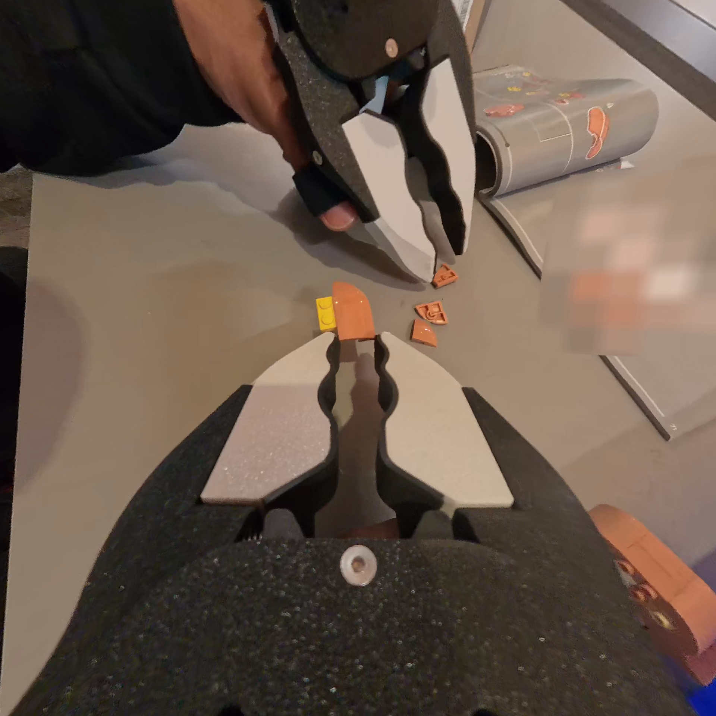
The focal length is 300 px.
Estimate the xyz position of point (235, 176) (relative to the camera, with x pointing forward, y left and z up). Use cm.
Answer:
(23.5, 9.6, 14.2)

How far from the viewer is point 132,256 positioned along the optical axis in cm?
20.4

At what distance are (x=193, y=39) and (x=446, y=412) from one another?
0.209m

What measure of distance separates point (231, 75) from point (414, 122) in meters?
0.092

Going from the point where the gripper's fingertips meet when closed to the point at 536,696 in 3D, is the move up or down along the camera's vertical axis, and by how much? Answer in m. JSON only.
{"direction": "down", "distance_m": 0.052}

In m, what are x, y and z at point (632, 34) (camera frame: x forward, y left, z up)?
(0.327, -0.299, 0.353)

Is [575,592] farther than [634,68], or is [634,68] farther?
[634,68]

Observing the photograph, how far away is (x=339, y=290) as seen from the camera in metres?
0.139

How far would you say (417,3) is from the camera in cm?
12.5

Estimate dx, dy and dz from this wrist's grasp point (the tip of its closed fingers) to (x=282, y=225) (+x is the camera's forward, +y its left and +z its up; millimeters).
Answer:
(73, 54, 86)

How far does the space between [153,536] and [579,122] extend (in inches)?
12.07

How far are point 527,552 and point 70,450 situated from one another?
0.679 ft

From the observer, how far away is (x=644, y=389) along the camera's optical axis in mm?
170

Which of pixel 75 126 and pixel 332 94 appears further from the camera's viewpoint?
pixel 75 126

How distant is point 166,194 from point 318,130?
16.8cm

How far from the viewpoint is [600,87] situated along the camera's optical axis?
0.727 feet

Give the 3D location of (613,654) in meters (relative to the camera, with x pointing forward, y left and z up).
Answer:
(0.041, -0.035, -0.041)

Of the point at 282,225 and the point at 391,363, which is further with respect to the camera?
the point at 282,225

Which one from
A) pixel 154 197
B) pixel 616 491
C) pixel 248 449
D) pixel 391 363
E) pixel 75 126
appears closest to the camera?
pixel 248 449

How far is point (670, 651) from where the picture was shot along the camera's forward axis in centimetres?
11.2

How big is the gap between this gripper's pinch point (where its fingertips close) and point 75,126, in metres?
0.227

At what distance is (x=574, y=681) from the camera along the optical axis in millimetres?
39

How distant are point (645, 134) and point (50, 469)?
0.427 m

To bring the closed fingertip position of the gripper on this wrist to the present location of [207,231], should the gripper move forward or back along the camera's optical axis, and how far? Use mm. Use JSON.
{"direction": "forward", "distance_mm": 70}

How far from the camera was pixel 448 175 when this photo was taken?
16.0 cm

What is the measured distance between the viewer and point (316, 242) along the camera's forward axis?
21.2 centimetres

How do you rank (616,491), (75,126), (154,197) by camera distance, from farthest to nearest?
(154,197) → (75,126) → (616,491)
